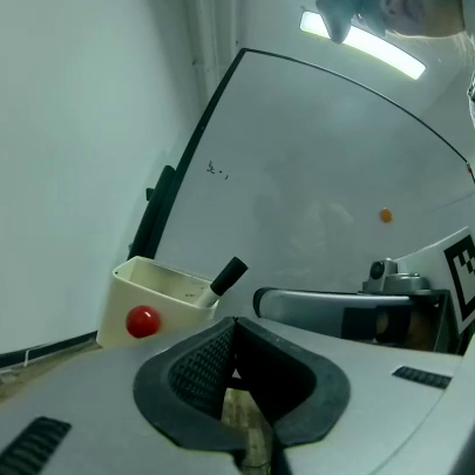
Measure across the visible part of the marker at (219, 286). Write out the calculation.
Physical size ~ 6.3 cm
Opposite edges: (201, 307), (242, 261)
Size in the image = sqrt((242 - 201)**2 + (307 - 261)**2) = 62 px
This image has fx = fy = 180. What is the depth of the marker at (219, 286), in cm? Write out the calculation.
Distance = focal length * physical size / size in the image = 180 * 6.3 / 62 = 18.3 cm
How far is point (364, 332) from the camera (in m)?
0.081
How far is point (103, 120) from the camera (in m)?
1.055
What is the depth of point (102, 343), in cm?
14.6
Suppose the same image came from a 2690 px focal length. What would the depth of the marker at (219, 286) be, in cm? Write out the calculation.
Distance = focal length * physical size / size in the image = 2690 * 6.3 / 62 = 273.3 cm
